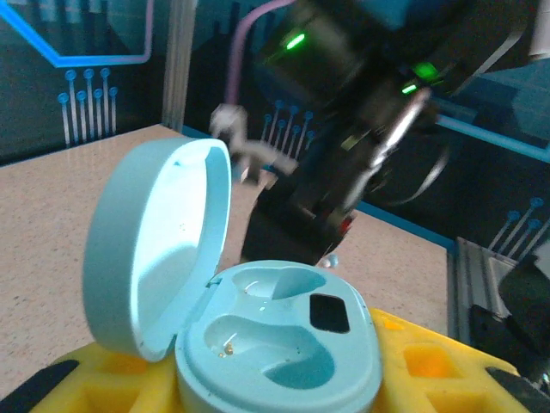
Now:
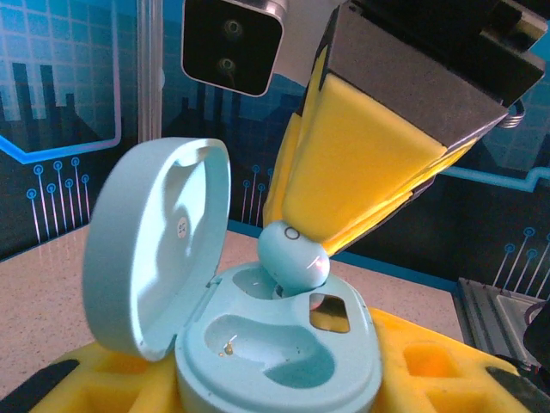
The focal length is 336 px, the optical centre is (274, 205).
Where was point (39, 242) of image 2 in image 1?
[68, 146]
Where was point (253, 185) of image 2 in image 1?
[274, 120]
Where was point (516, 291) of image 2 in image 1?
[510, 257]
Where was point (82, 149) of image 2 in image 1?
[113, 61]
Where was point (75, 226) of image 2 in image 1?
[100, 137]
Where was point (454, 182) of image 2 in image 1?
[471, 143]
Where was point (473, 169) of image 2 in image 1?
[495, 132]
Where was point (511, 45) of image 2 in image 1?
moved
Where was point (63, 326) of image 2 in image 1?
[87, 219]
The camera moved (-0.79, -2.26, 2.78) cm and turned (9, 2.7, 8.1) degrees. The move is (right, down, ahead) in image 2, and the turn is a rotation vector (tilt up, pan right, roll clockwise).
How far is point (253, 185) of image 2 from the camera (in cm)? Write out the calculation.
Match in image 1: (274, 120)
Lens distortion: small
With the camera's turn undone = (274, 120) rotated by (-9, -2.7, -8.1) degrees = (250, 176)
Disparity in y = 176 - 185 = -9 px, too small to triangulate
Estimated depth ≈ 75.7 cm
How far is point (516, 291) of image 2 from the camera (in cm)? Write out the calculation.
Match in image 1: (510, 257)
Lens distortion: small
With the camera's turn undone = (510, 257) rotated by (-9, -2.7, -8.1) degrees = (502, 277)
Disparity in x = 502 - 516 = -14 px
Pixels from centre = 502 - 274 = 228 px
Depth = (focal length · move right - pixels from centre · move ahead) / disparity = (336 · (-0.79) - 228 · 2.78) / (-14) = (-265.44 - 633.84) / (-14) = -899.28 / (-14) = 64.2 cm
